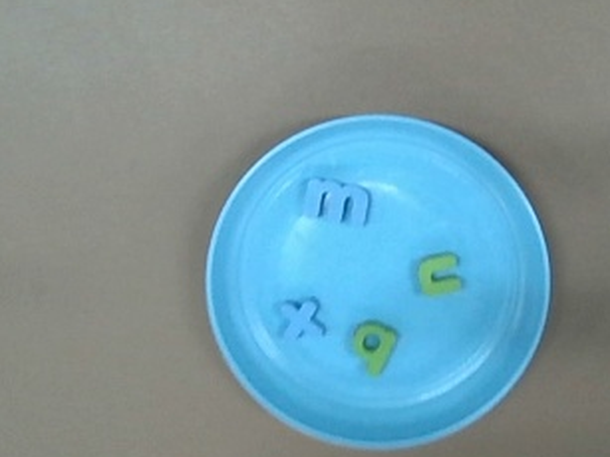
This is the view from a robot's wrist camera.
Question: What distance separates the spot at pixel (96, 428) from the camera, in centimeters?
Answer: 50.9 cm.

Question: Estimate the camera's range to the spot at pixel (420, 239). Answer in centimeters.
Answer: 46.1 cm.

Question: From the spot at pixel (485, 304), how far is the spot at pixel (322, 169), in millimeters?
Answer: 128 mm.

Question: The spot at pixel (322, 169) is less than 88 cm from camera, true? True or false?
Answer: True.

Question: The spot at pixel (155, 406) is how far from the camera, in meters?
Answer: 0.502 m.

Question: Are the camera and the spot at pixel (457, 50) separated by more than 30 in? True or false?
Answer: False.

